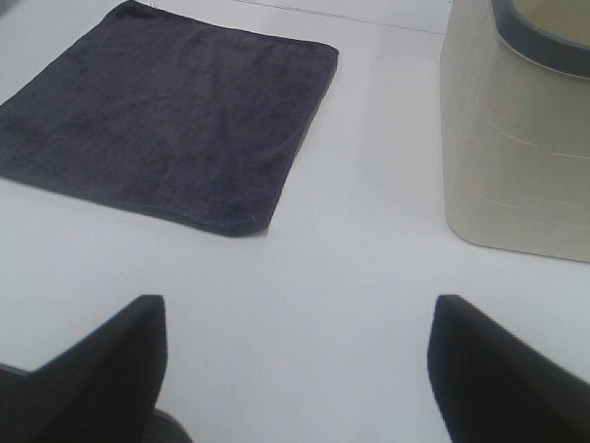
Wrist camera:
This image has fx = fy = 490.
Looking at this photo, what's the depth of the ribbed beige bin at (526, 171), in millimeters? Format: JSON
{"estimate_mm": 353}
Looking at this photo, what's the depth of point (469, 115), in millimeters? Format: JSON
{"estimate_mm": 390}
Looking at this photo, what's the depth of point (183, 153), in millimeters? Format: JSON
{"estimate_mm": 504}
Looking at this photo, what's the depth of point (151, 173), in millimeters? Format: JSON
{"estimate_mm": 485}
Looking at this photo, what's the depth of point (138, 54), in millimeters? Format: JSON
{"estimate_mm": 612}
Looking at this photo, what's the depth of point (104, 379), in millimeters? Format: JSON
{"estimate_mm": 86}
